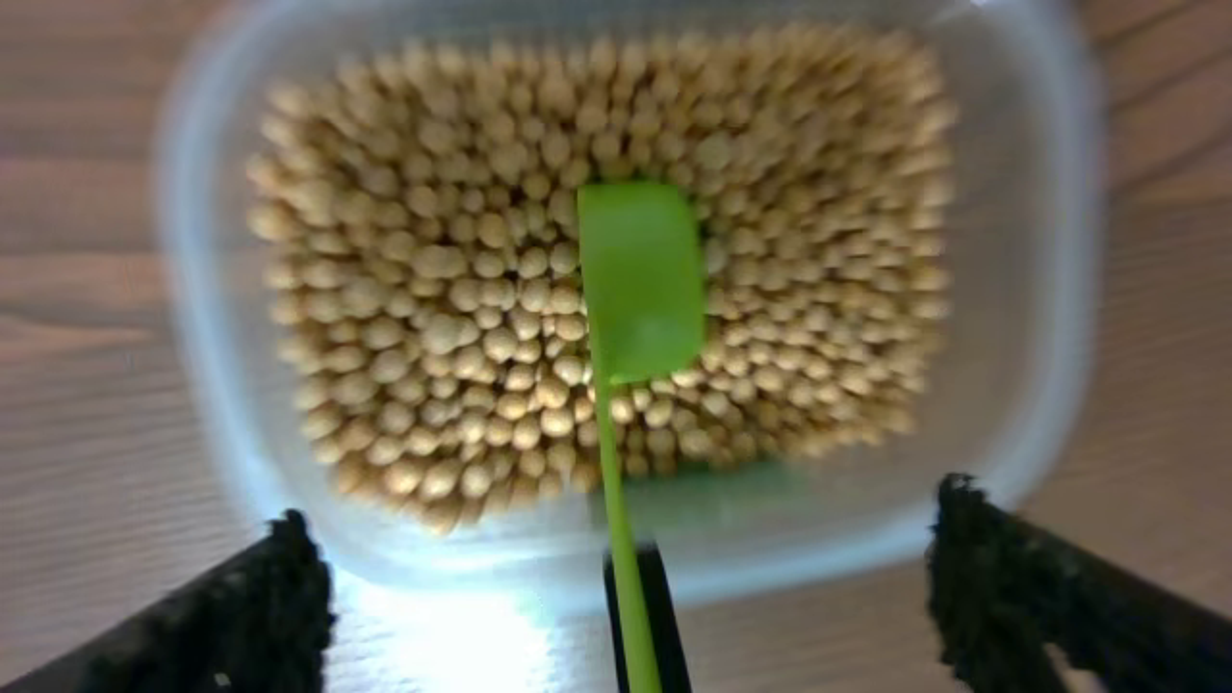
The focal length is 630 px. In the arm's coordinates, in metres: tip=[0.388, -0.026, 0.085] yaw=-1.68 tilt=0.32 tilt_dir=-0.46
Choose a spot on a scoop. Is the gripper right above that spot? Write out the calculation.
Scoop: pixel (643, 278)
Going straight down, the gripper lands at: (590, 485)
Gap right in the picture ≈ 0.011 m
Gap up in the picture ≈ 0.043 m
Picture right, in the arm's axes = (cos(yaw), sin(yaw)) = (cos(-1.68), sin(-1.68)) = (-0.109, -0.994)
Picture up, in the arm's axes = (-sin(yaw), cos(yaw)) = (0.994, -0.109)
Move = gap right · picture right + gap up · picture up = 0.011 · (-0.109, -0.994) + 0.043 · (0.994, -0.109) = (0.042, -0.016) m
New position = tip + move = (0.388, -0.026) + (0.042, -0.016) = (0.430, -0.042) m
Length of the move = √(0.042² + (-0.016)²) = 0.045 m
Lined up (within 0.02 m)? 0.045 ≥ 0.02, so no
